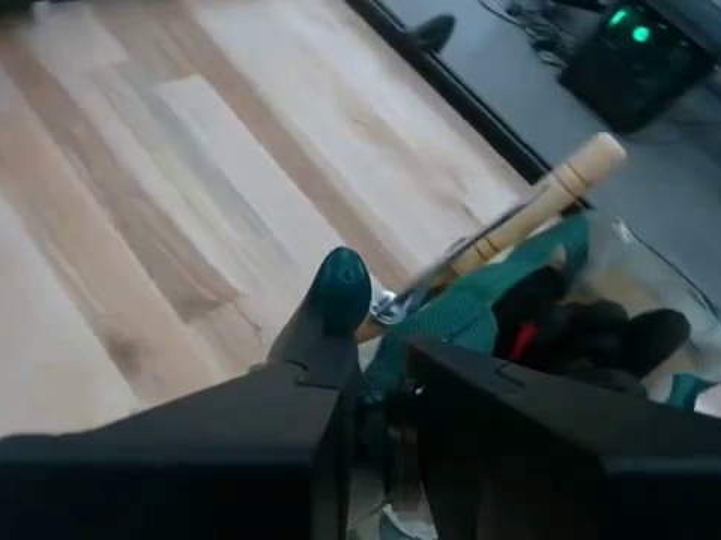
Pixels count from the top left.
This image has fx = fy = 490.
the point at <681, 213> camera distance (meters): 2.50
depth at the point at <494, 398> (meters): 0.06
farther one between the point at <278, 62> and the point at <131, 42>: point at <278, 62>
